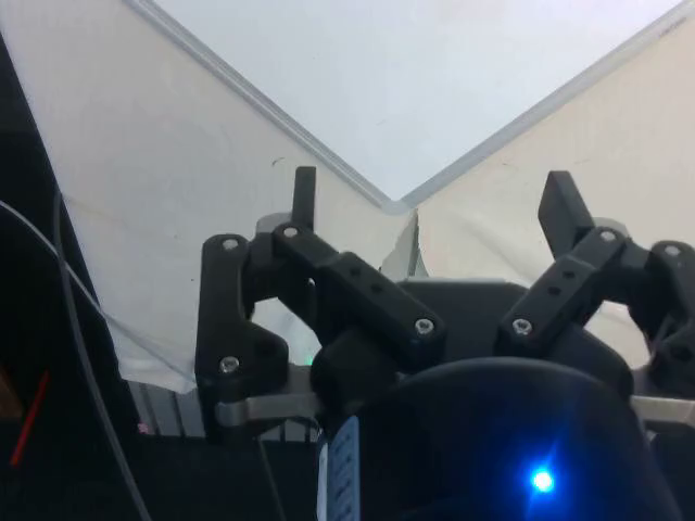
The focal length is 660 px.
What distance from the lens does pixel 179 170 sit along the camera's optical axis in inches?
26.01

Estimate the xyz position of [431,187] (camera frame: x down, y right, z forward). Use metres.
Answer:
(-0.086, 0.083, 0.669)

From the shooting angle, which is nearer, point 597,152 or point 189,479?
point 597,152

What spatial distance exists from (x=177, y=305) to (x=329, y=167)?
0.294 metres

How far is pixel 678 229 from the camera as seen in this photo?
2.336 ft

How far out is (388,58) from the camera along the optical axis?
1.842 ft

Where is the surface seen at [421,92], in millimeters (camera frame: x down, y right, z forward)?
(-159, 64, 586)

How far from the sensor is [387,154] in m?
0.637

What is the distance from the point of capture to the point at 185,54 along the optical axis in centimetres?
56.3

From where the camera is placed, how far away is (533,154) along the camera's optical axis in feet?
2.107

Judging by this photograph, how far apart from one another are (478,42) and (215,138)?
254 millimetres

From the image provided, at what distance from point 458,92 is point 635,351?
48.5 cm

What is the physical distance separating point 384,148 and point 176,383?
487 mm

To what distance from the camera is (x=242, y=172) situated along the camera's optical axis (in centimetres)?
65.9

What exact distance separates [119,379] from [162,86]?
513 millimetres

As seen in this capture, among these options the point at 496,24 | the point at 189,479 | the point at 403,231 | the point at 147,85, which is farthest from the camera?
the point at 189,479

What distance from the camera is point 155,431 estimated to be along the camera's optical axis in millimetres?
1071

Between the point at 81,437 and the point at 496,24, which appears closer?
the point at 496,24

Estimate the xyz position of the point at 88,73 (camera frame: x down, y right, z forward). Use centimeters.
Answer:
(-17.4, -22.8, 58.1)

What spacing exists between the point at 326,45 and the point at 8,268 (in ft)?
2.005

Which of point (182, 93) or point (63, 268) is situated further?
point (63, 268)

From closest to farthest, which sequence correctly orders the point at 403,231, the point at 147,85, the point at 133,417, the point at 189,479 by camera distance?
the point at 147,85 → the point at 403,231 → the point at 133,417 → the point at 189,479

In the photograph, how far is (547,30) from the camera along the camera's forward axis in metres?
0.542
